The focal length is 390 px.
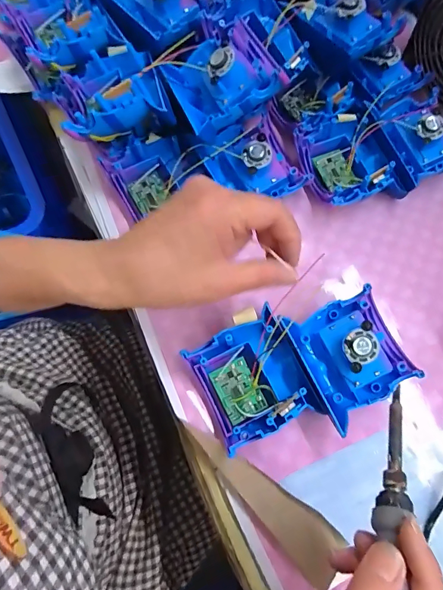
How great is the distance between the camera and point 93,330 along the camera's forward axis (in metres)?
0.539

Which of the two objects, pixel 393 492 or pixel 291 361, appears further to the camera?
pixel 291 361

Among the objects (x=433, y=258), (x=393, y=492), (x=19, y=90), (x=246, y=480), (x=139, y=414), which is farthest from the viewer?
(x=139, y=414)

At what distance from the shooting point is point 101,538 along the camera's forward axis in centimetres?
38.2

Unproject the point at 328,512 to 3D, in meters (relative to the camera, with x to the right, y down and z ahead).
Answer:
(0.079, 0.159, 0.275)

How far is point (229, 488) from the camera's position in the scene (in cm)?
29.2

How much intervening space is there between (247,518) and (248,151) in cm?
29.5

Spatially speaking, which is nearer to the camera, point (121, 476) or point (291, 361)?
point (291, 361)

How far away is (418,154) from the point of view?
1.143 ft

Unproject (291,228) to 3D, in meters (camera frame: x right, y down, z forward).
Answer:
(0.045, -0.041, 0.237)

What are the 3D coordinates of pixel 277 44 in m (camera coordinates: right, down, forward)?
(0.054, -0.232, 0.357)

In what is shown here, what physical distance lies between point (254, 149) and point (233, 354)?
0.177 meters

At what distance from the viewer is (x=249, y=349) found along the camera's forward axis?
302 mm

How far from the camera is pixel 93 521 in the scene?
1.254ft

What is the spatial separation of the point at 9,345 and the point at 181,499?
0.261 meters

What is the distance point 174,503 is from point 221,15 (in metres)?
0.494

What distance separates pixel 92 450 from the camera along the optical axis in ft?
1.326

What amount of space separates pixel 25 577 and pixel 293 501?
0.539ft

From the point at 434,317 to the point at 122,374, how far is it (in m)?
0.370

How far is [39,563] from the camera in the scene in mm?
228

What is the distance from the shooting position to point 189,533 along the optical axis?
1.445 feet

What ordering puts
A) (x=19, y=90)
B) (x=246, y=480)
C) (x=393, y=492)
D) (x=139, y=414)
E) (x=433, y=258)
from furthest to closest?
1. (x=139, y=414)
2. (x=19, y=90)
3. (x=433, y=258)
4. (x=246, y=480)
5. (x=393, y=492)
